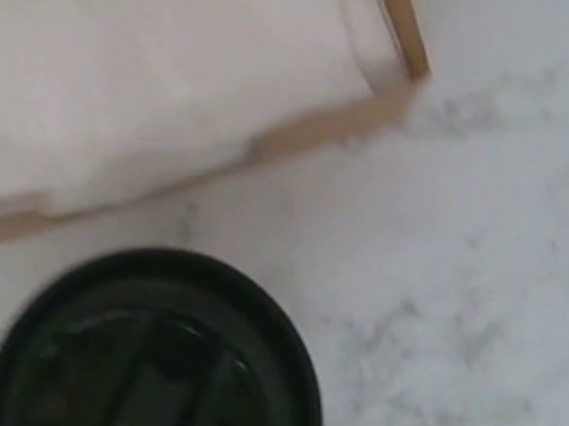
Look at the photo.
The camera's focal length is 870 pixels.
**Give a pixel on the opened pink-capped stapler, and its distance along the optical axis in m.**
not in view

